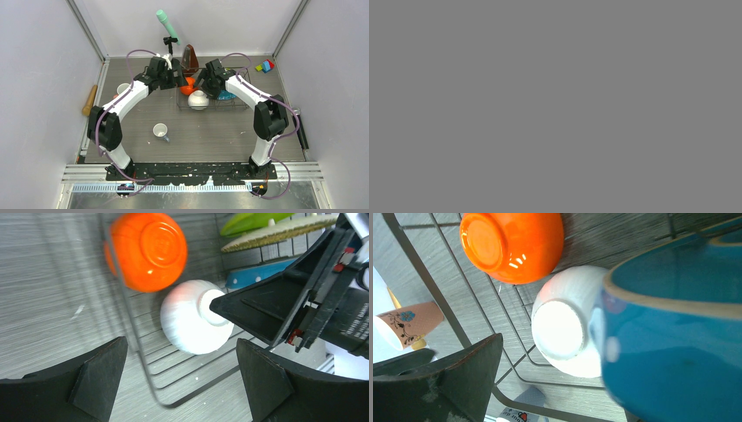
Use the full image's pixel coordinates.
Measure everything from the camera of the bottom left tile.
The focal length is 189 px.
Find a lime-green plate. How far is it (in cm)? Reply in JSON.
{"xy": [252, 221], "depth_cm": 28.0}
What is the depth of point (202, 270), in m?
0.35
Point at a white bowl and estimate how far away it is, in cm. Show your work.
Pixel: (191, 321)
Edges: (184, 281), (206, 353)
Span in pixels = √((206 − 184)² + (353 − 281)²) = 75 px
Physical span ≈ 10.7 cm
Depth = focal length × physical span / span in pixels = 189 × 10.7 / 75 = 27.0 cm
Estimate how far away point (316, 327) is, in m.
0.16
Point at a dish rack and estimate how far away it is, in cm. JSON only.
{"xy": [134, 326], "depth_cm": 29.5}
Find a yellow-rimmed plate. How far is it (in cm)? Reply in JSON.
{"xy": [278, 232], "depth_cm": 25.0}
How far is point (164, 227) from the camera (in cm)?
22.3
